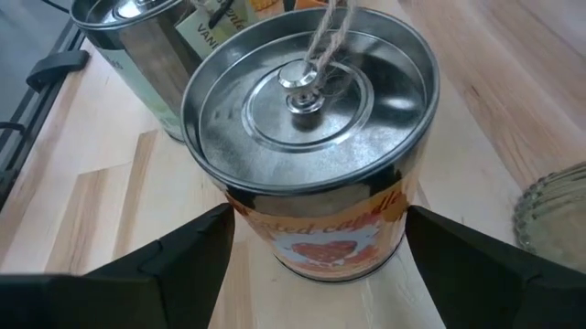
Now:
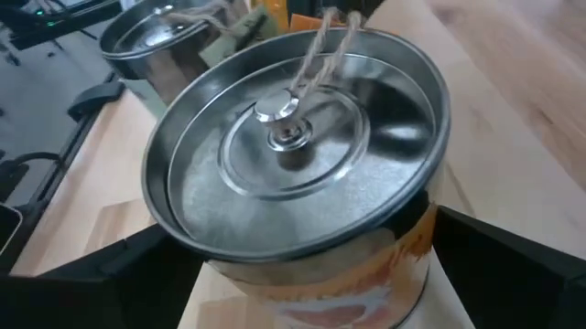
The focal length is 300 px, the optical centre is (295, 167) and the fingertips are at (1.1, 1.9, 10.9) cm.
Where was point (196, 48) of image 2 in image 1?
[172, 21]
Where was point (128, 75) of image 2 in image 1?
[105, 45]
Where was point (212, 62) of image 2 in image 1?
[188, 35]
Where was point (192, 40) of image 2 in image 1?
[169, 13]
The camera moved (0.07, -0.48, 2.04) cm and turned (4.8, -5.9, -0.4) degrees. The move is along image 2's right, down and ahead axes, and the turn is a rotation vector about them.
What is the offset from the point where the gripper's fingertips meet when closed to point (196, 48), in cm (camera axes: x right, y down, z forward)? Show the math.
In image 1: (172, 21)
Lens distortion: small
With the camera's turn undone = (172, 21) rotated by (-4.8, 5.9, 0.4) degrees = (211, 55)
Parallax in x = 211 - 196 = 15 px
Pixels from centre = 211 - 295 = -84 px
Depth = (focal length × move right - pixels from centre × move ahead) / parallax = (300 × 0.07 - (-84) × 2.04) / 15 = (21 - (-171.36)) / 15 = 192.36 / 15 = 12.8 cm
Right of the camera = (x - centre x) × depth / focal length = (196 - 295) × 12.8 / 300 = -4.2 cm
Down from the camera = (y - centre y) × depth / focal length = (48 - 167) × 12.8 / 300 = -5.1 cm
From the fingertips = (right, down, depth) - fingertips = (-4.2, -5.1, 12.8) - (1.1, 1.9, 10.9) = (-5.3, -7.0, 1.9) cm
Between the fingers? no
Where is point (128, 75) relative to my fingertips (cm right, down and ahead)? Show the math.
In image 1: (105, 45)
Lens distortion: small
With the camera's turn undone = (105, 45) rotated by (-4.8, 5.9, 0.4) degrees = (151, 78)
Parallax in x = 151 - 128 = 23 px
Pixels from centre = 151 - 295 = -144 px
Depth = (focal length × move right - pixels from centre × move ahead) / parallax = (300 × 0.07 - (-144) × 2.04) / 23 = (21 - (-293.76)) / 23 = 314.76 / 23 = 13.7 cm
Right of the camera = (x - centre x) × depth / focal length = (128 - 295) × 13.7 / 300 = -7.6 cm
Down from the camera = (y - centre y) × depth / focal length = (75 - 167) × 13.7 / 300 = -4.2 cm
From the fingertips = (right, down, depth) - fingertips = (-7.6, -4.2, 13.7) - (1.1, 1.9, 10.9) = (-8.7, -6.1, 2.8) cm
Between the fingers? no
